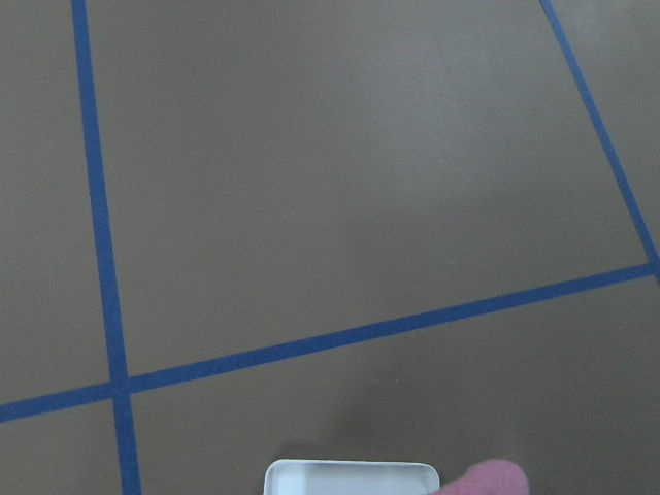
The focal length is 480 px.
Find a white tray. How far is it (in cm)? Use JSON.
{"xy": [290, 476], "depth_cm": 28.6}
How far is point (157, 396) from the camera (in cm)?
29.0
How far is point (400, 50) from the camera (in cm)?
39.8
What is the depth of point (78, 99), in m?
0.338
